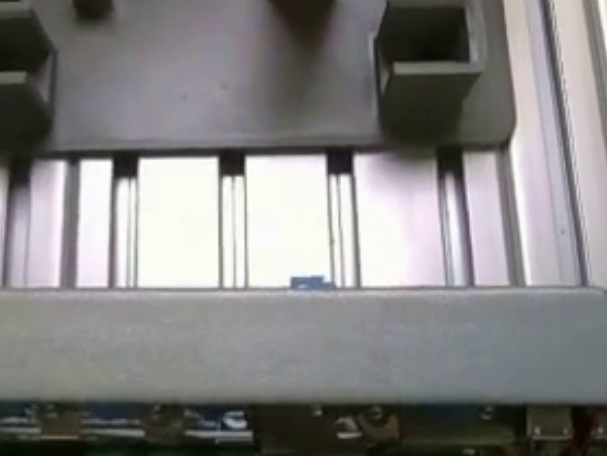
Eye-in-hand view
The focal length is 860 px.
Let me check the distance from point [400, 38] to the case wall @ [167, 345].
20.0 cm
Find the distance between the case wall @ [167, 345] and the camera.
12.5 cm
Please tell me the depth of point [263, 16] as seen from the camera.
32.0 cm
